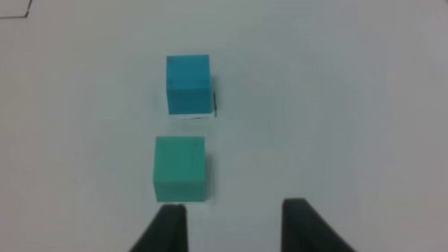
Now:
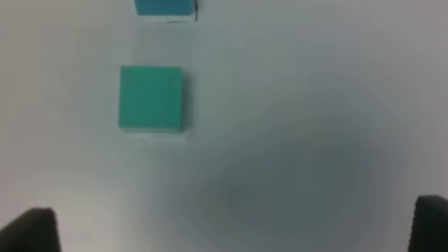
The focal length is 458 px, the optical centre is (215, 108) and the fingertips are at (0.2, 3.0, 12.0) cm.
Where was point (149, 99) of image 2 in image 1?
[178, 159]
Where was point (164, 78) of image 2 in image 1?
[190, 144]
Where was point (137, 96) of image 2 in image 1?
[169, 158]
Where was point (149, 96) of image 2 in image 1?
[178, 157]
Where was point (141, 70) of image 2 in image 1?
[172, 139]
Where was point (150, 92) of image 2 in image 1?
[179, 154]
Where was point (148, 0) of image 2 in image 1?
[178, 94]
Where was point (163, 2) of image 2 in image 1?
[189, 97]
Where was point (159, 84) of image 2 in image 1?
[186, 148]
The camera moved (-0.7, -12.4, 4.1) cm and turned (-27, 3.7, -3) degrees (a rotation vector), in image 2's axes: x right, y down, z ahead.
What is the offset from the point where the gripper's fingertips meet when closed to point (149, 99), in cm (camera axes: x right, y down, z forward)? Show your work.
Same point in image 1: (178, 159)
Lens distortion: small
Corrected for the turn = (178, 159) rotated by (27, -3.7, 3) degrees = (147, -68)
Shift in y = -68 - 99 = -167 px
Pixels from centre = -68 - 108 = -176 px
Depth = (focal length × move down - pixels from centre × move ahead) / shift = (458 × (-12.4) - (-176) × 4.1) / (-167) = (-5679.2 - (-721.6)) / (-167) = -4957.6 / (-167) = 29.7 cm
Right of the camera = (x - centre x) × depth / focal length = (149 - 215) × 29.7 / 458 = -4.3 cm
Down from the camera = (y - centre y) × depth / focal length = (99 - 108) × 29.7 / 458 = -0.6 cm
From the fingertips = (right, down, depth) - fingertips = (-4.3, -0.6, 29.7) - (0.2, 3.0, 12.0) = (-4.5, -3.6, 17.7) cm
Would closing now pinch that exact spot? no
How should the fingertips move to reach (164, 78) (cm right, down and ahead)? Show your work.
Same point in image 1: (190, 144)
Lens distortion: small
Corrected for the turn = (190, 144) rotated by (27, -3.7, 3) degrees = (160, -85)
Shift in y = -85 - 78 = -163 px
Pixels from centre = -85 - 108 = -193 px
Depth = (focal length × move down - pixels from centre × move ahead) / shift = (458 × (-12.4) - (-193) × 4.1) / (-163) = (-5679.2 - (-791.3)) / (-163) = -4887.9 / (-163) = 30.0 cm
Right of the camera = (x - centre x) × depth / focal length = (164 - 215) × 30.0 / 458 = -3.3 cm
Down from the camera = (y - centre y) × depth / focal length = (78 - 108) × 30.0 / 458 = -2.0 cm
From the fingertips = (right, down, depth) - fingertips = (-3.3, -2.0, 30.0) - (0.2, 3.0, 12.0) = (-3.5, -5.0, 18.0) cm
Would closing now pinch that exact spot? no
